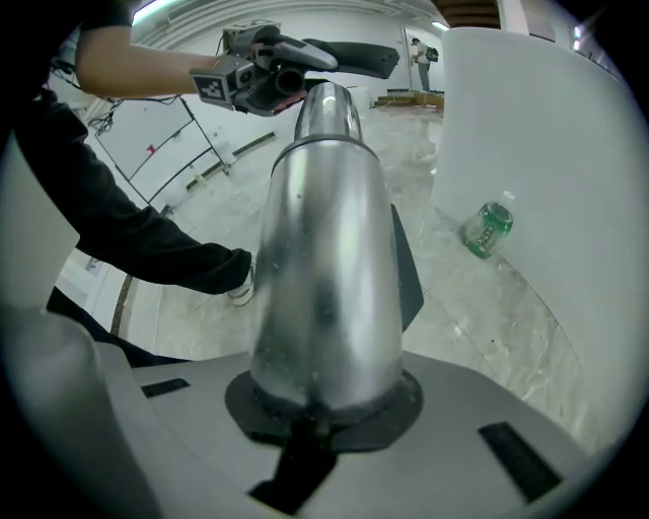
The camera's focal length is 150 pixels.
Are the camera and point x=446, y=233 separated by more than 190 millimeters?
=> Yes.
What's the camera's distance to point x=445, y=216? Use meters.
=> The camera is 0.474 meters from point x=445, y=216.
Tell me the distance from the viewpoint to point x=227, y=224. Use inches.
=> It's roughly 31.9 inches from the lens.
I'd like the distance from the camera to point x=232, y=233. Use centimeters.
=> 74.1 centimeters or so.
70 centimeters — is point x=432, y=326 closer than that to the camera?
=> Yes.
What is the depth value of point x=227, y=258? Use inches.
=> Close to 15.5 inches.
